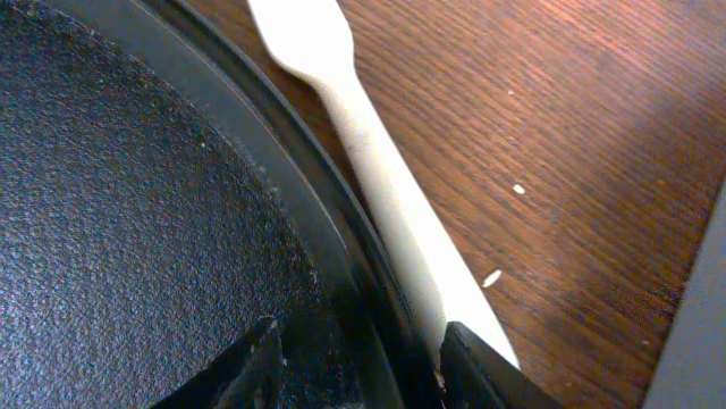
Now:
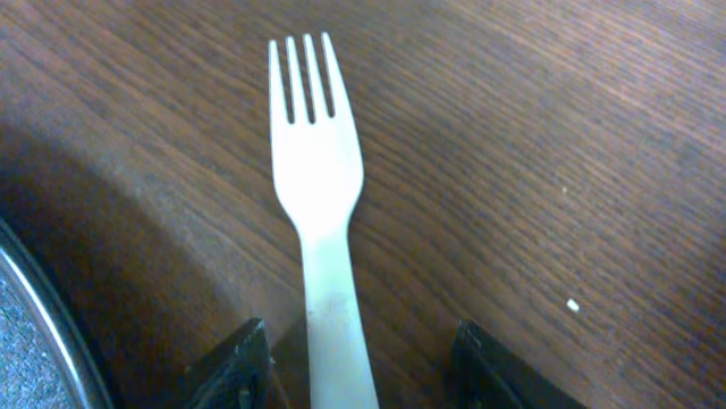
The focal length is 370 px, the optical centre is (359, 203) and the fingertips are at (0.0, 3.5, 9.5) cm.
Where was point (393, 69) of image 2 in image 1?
out of view
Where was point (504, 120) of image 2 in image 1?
[458, 30]
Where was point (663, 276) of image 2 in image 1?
[585, 162]
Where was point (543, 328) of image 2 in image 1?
[496, 209]
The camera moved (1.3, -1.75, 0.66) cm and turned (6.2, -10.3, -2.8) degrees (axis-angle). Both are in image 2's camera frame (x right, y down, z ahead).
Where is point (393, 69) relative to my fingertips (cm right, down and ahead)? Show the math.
Match in image 1: out of view, so can't triangulate
Depth by eye ≈ 12.4 cm
Right of the camera = (x - centre x) * depth / focal length = (393 - 359) * 12.4 / 370 = 1.1 cm
Down from the camera = (y - centre y) * depth / focal length = (69 - 203) * 12.4 / 370 = -4.5 cm
Offset = (right, down, depth) - fingertips = (1.1, -4.5, 12.4) - (0.0, 3.5, 9.5) = (1.1, -8.0, 2.9) cm
Between the fingers? no
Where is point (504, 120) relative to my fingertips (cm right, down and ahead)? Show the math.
Match in image 1: (458, 30)
Lens distortion: small
Without the rotation = (458, 30) rotated by (-6.2, 10.3, 2.8) degrees = (535, 74)
Shift in y = 74 - 120 = -46 px
Pixels from centre = 74 - 203 = -129 px
Depth = (focal length * move down - pixels from centre * move ahead) / shift = (370 * (-1.75) - (-129) * 0.66) / (-46) = (-647.5 - (-85.14)) / (-46) = -562.36 / (-46) = 12.2 cm
Right of the camera = (x - centre x) * depth / focal length = (504 - 359) * 12.2 / 370 = 4.8 cm
Down from the camera = (y - centre y) * depth / focal length = (120 - 203) * 12.2 / 370 = -2.7 cm
Offset = (right, down, depth) - fingertips = (4.8, -2.7, 12.2) - (0.0, 3.5, 9.5) = (4.8, -6.2, 2.7) cm
Between the fingers? no
